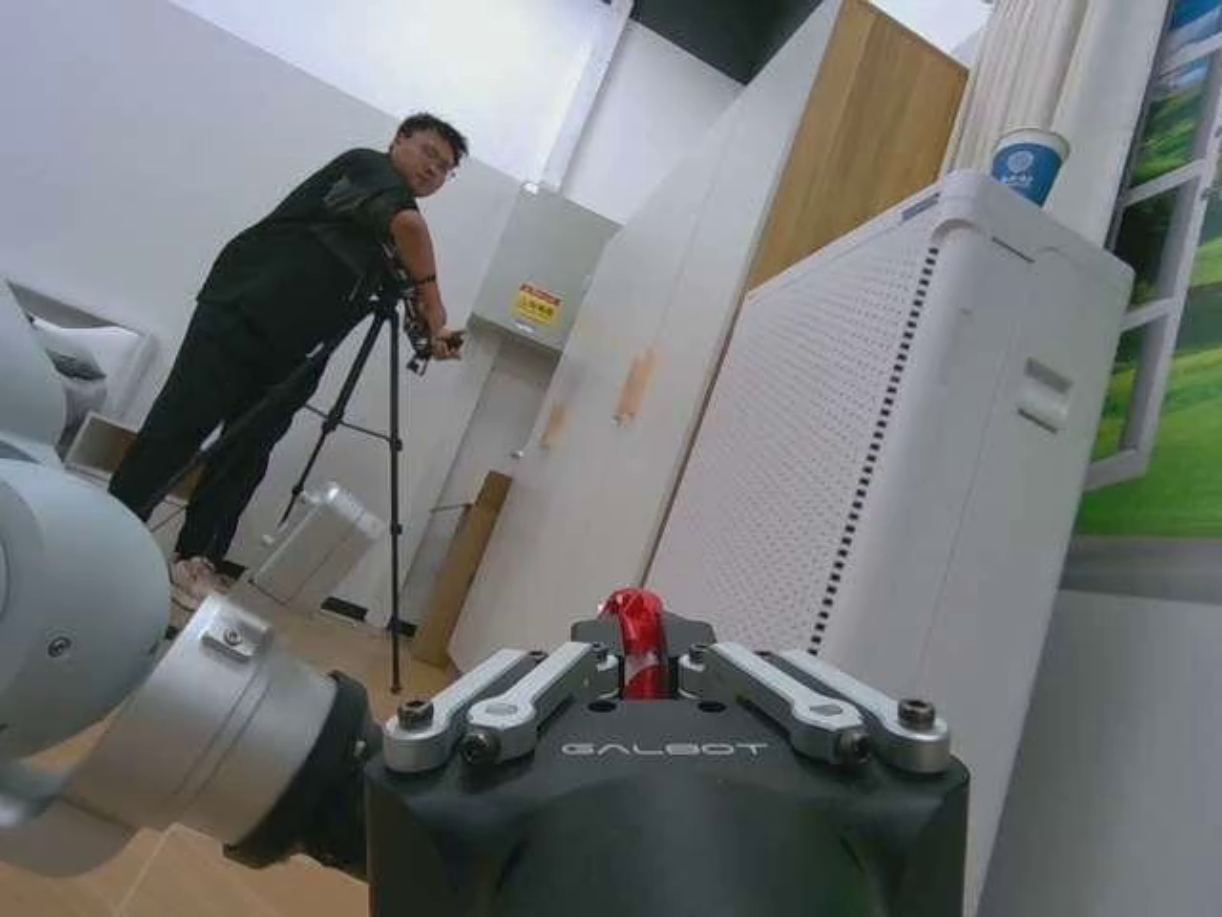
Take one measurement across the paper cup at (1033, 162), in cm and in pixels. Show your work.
True span: about 8.2 cm
Edge pixels: (997, 145), (1057, 174)
Span in pixels = sqrt((1057 - 997)^2 + (174 - 145)^2) = 67 px
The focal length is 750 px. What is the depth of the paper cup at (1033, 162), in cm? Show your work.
Distance = focal length * true span / span in pixels = 750 * 8.2 / 67 = 91.8 cm
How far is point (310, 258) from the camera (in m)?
2.299
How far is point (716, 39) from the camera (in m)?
3.723
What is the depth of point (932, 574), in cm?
80.4
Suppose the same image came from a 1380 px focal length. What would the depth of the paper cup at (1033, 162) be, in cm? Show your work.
Distance = focal length * true span / span in pixels = 1380 * 8.2 / 67 = 168.9 cm
